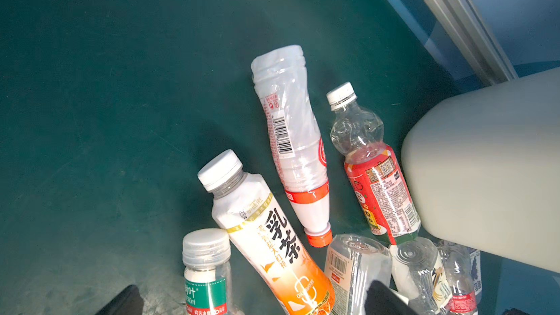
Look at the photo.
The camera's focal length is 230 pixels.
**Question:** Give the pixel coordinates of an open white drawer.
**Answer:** not in the image

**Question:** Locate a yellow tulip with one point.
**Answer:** not in view

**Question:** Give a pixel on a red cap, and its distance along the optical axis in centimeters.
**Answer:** <320, 239>, 26.1 centimeters

